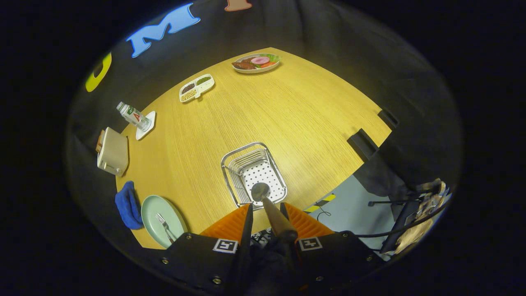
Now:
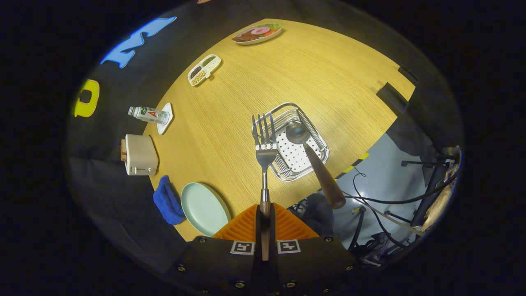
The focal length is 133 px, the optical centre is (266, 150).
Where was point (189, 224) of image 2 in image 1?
[147, 233]
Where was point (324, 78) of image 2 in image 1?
[300, 121]
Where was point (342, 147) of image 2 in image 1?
[304, 188]
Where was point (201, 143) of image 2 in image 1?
[172, 160]
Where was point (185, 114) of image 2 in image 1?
[165, 127]
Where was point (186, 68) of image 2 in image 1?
[182, 81]
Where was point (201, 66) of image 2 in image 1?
[195, 84]
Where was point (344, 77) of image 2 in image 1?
[320, 123]
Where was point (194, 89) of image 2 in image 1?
[181, 106]
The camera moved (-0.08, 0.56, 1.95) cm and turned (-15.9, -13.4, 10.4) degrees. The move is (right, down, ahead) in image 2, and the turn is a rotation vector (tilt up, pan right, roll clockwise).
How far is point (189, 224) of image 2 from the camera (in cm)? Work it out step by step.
Same point in image 1: (147, 233)
Lens distortion: too large to triangulate
Depth ≈ 35.9 cm
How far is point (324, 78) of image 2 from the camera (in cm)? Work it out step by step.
Same point in image 1: (300, 121)
Lens distortion: too large to triangulate
Depth ≈ 24.8 cm
